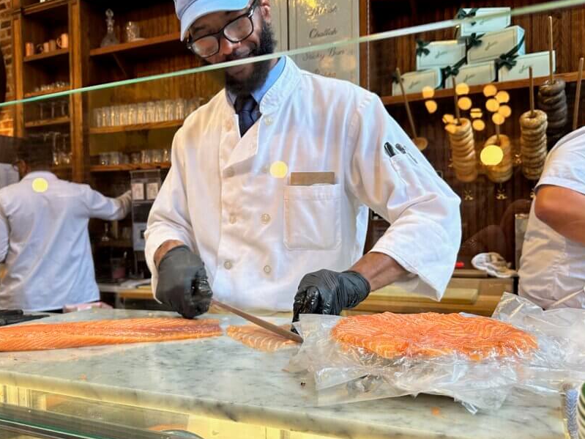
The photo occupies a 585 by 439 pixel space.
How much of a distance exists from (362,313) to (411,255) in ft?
0.52

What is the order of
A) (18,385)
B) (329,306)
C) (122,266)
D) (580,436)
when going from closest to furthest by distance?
1. (580,436)
2. (18,385)
3. (329,306)
4. (122,266)

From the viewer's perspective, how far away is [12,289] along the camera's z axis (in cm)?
242

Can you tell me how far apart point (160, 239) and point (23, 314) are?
42 centimetres

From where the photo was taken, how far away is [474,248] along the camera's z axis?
3.84ft

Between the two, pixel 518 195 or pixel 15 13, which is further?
pixel 15 13

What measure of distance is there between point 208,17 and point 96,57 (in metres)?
2.96

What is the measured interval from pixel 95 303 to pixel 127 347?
2.78 feet

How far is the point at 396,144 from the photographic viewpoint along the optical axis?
4.21ft

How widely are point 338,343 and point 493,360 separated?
0.20m

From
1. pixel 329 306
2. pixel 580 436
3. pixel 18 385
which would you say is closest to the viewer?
pixel 580 436

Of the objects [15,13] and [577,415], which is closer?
[577,415]

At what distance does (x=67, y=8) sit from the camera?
4.12m

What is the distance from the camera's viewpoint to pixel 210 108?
4.77ft

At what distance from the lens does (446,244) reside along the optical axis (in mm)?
1178

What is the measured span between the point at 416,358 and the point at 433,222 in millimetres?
501

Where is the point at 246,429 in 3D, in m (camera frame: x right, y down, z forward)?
(-0.06, 0.26, 0.68)

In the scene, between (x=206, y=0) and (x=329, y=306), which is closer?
(x=329, y=306)

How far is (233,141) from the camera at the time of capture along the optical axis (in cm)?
146

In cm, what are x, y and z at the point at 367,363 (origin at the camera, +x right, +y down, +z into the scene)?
(10, 19, 73)

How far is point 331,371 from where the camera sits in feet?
2.37

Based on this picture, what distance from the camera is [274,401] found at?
697mm

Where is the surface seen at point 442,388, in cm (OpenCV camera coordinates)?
(18, 20, 66)
